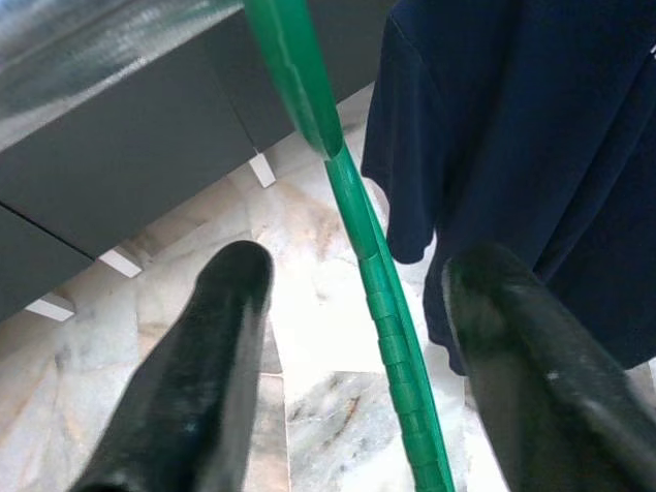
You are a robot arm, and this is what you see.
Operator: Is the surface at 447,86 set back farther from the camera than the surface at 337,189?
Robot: yes
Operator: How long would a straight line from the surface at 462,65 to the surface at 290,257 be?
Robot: Looks like 28.8in.
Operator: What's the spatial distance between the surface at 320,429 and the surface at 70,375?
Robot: Just about 22.2in.
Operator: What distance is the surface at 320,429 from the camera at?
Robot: It's 29.8in away.
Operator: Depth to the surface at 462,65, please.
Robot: That's 8.3in.
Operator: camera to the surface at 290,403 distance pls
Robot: 30.9in.
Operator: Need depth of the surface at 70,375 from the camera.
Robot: It's about 35.1in away.
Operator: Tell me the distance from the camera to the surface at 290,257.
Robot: Approximately 36.1in.
